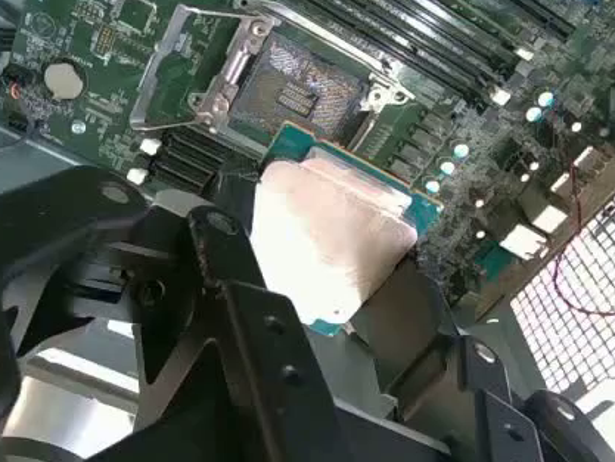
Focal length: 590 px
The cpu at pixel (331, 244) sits 146 mm from the camera.
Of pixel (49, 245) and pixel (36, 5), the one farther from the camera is pixel (36, 5).
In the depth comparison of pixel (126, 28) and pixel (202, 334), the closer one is pixel (202, 334).
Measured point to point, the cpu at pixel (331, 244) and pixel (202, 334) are 61 mm apart.
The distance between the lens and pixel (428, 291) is 136 mm.
